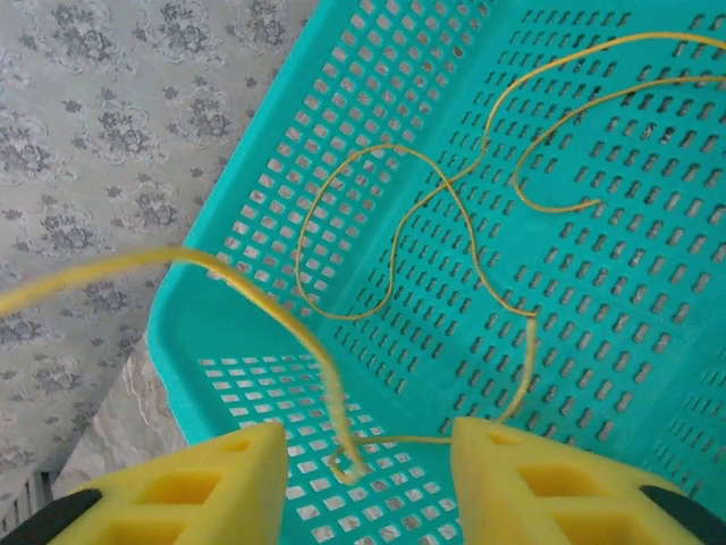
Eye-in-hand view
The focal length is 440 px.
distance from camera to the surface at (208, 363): 0.24 meters.
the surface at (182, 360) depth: 0.23 meters.
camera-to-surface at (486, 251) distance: 0.25 meters.
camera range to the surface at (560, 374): 0.21 meters.
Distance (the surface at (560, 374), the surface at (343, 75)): 0.20 meters.
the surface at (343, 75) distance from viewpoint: 0.26 meters.
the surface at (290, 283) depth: 0.29 meters.
